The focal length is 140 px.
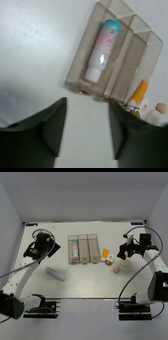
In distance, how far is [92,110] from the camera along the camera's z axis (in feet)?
1.33

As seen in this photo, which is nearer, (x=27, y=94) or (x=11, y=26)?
(x=11, y=26)

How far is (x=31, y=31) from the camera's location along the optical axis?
0.941ft

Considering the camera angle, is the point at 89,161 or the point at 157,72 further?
the point at 157,72

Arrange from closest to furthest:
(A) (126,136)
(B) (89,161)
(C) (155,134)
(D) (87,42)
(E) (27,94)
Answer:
(C) (155,134)
(A) (126,136)
(E) (27,94)
(D) (87,42)
(B) (89,161)

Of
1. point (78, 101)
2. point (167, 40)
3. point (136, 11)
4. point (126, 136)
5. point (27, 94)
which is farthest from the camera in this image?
point (167, 40)

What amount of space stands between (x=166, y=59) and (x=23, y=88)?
0.54 meters

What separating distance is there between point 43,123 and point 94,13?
33.4 centimetres

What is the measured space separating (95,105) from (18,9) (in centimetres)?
29.4

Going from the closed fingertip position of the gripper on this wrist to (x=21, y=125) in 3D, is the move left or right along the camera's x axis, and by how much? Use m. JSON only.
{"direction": "left", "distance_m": 0.037}

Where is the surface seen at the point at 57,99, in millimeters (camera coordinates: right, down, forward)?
(-65, 39, 346)

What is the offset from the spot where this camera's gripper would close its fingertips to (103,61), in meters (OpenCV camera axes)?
(0.043, -0.073, 0.180)

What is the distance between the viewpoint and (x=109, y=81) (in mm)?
415

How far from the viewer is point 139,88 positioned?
1.567ft

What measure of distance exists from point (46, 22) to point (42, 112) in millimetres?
252

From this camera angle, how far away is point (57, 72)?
0.33 metres

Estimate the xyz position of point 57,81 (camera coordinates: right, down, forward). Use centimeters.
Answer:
(-6.2, -0.6, 33.6)

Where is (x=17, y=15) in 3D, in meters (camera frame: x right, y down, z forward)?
(-0.126, -0.132, 0.270)

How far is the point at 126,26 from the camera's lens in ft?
1.32

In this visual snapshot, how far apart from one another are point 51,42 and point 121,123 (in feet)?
0.90

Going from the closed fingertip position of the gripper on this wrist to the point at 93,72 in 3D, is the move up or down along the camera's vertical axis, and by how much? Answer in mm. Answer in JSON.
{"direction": "up", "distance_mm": 45}

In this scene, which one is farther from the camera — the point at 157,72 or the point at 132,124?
the point at 157,72

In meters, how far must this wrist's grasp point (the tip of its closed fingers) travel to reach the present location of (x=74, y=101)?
0.22

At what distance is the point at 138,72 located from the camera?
0.47m

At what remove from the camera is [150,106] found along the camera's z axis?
0.55 metres

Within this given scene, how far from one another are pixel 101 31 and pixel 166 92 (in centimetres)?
45.2

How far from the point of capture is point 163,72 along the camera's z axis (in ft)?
1.80
